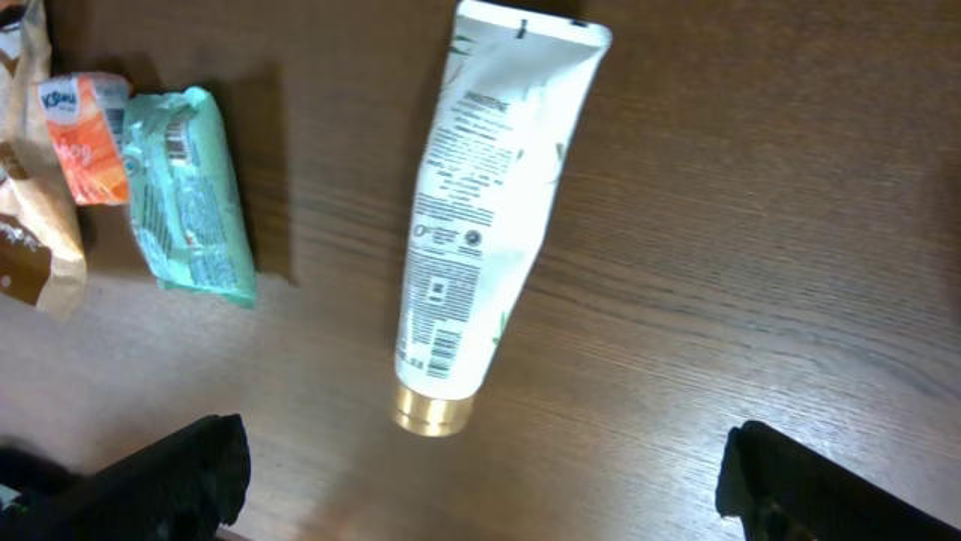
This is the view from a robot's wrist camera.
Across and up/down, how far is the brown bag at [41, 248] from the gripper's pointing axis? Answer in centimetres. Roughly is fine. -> Left 32 cm / down 6 cm
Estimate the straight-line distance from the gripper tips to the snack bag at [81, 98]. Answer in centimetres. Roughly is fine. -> 33 cm
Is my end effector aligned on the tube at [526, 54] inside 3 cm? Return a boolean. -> False
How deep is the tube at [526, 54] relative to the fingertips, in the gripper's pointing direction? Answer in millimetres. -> 153 mm
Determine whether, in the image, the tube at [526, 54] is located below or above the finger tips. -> Above
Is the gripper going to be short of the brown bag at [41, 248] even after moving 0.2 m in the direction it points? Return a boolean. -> True
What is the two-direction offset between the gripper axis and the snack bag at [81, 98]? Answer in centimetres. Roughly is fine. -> Left 23 cm / up 4 cm
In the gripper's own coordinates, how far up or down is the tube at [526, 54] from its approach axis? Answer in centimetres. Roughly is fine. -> Up 7 cm
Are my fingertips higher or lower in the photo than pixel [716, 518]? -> Higher
